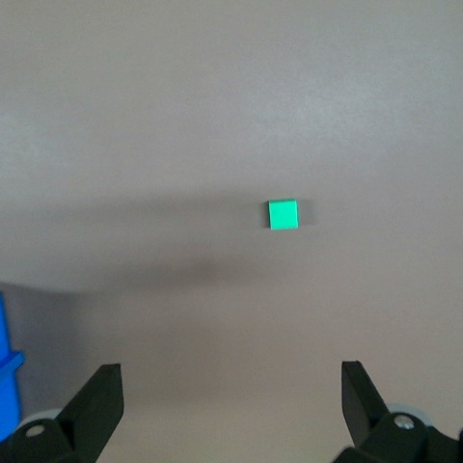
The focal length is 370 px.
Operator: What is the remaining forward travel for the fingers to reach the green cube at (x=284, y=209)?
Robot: I'd say 331mm.
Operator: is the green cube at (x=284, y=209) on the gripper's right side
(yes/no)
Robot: yes
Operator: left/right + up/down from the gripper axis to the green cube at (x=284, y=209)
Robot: You'd move 49mm to the right and 52mm up.
